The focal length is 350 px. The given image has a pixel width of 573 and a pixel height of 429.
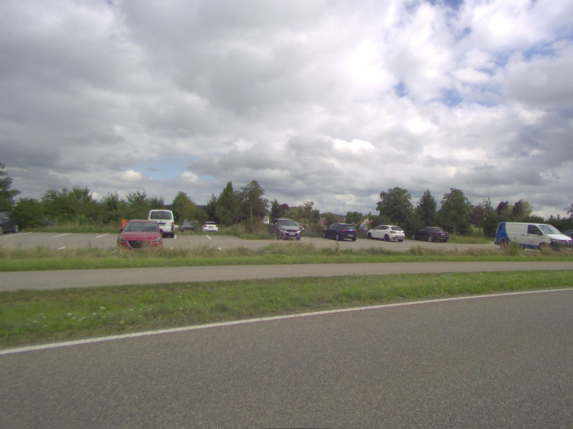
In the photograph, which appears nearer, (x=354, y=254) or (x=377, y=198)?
(x=354, y=254)

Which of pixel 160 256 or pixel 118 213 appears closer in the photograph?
pixel 160 256

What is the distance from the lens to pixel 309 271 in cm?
1013

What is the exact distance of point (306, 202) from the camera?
55219 millimetres

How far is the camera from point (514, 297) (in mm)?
6457

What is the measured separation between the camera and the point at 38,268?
895 centimetres

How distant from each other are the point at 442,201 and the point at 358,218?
947cm

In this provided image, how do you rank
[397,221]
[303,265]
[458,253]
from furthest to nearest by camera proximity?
1. [397,221]
2. [458,253]
3. [303,265]

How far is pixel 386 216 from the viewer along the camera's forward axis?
36400 millimetres

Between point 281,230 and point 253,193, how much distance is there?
5.19 m

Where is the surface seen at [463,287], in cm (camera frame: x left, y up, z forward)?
(-364, -146, 711)

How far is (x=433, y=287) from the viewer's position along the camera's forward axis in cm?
704

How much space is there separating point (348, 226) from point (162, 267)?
2190 cm

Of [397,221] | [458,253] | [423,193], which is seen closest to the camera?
[458,253]

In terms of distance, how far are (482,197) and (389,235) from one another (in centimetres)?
2214

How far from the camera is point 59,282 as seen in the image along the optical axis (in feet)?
24.8

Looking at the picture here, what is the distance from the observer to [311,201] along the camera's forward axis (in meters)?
55.4

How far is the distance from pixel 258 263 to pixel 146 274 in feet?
12.1

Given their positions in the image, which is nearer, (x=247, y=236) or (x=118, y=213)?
(x=247, y=236)

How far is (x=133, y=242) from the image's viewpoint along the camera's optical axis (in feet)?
49.2

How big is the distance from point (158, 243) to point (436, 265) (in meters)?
10.8

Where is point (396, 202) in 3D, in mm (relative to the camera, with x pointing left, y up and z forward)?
(-11714, 1192, 37175)

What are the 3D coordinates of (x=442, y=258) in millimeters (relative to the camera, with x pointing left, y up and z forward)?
(-6731, -1818, 14965)
